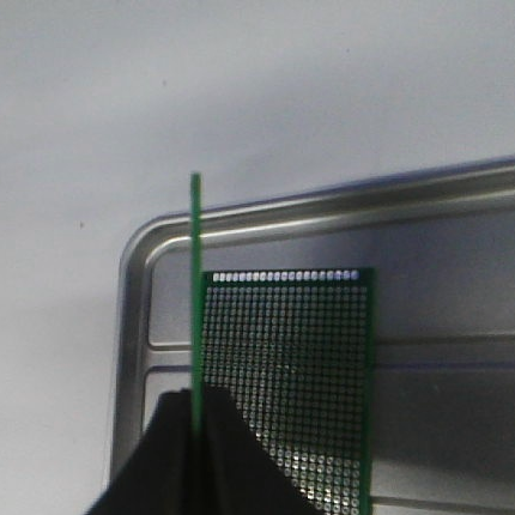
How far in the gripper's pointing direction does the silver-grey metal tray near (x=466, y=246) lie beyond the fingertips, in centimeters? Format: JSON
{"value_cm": 6.7}
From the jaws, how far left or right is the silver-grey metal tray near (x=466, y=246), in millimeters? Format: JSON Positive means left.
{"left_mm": -78}
